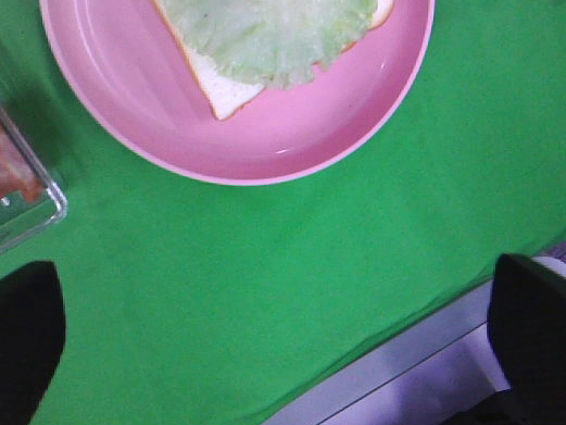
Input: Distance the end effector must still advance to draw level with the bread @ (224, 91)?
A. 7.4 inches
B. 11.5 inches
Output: A
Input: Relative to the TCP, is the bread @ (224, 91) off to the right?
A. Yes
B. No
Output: B
